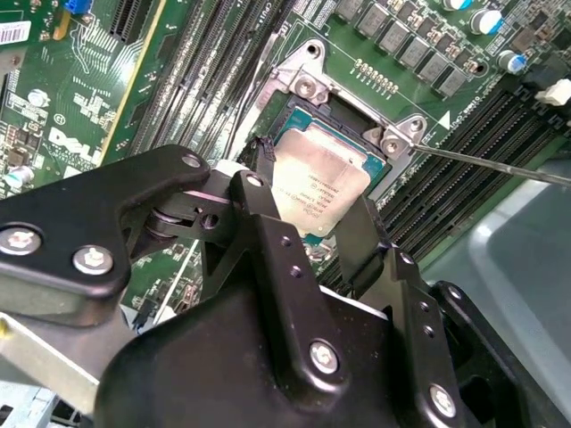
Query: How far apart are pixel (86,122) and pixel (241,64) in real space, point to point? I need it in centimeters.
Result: Roughly 7.9 cm
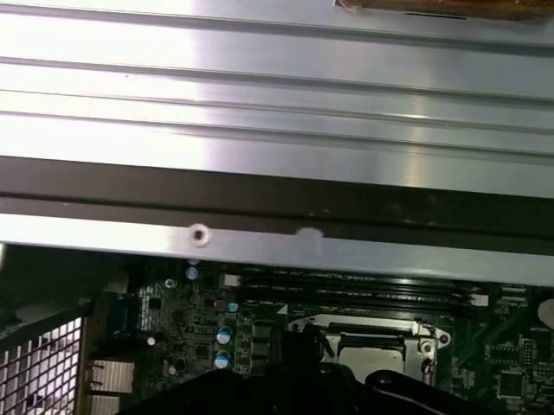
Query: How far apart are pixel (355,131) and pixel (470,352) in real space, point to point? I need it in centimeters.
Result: Roughly 16.8 cm
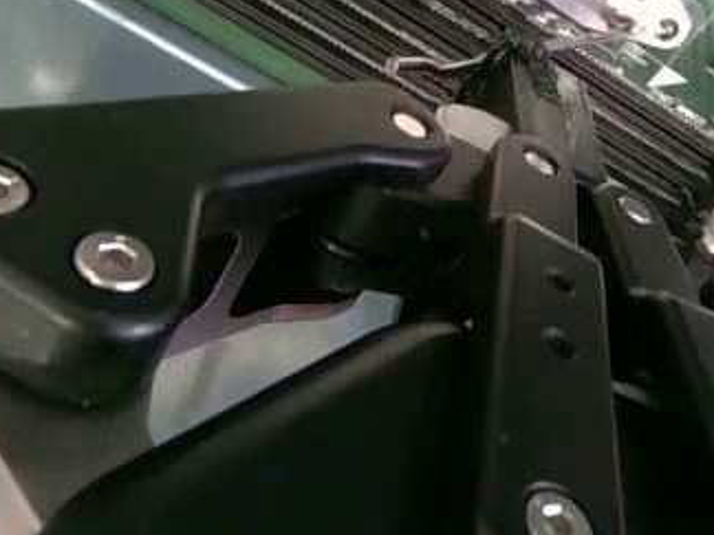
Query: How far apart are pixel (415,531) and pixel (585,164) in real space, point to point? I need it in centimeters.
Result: Roughly 7.5 cm
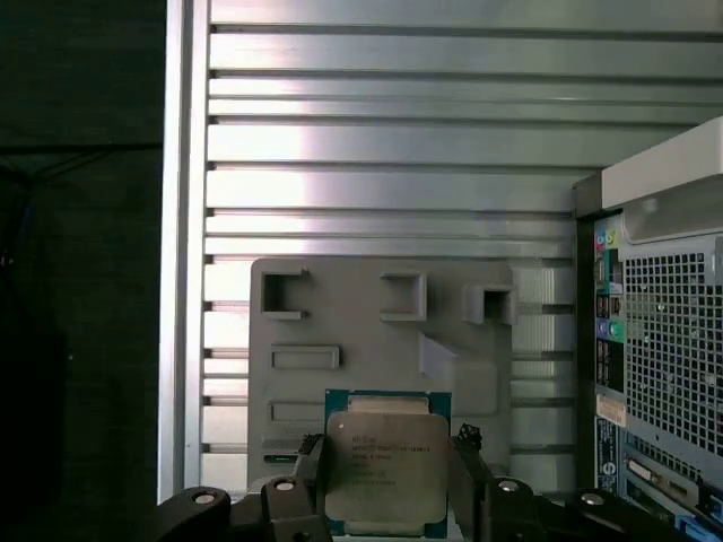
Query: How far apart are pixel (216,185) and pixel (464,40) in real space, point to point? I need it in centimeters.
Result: Roughly 24.7 cm
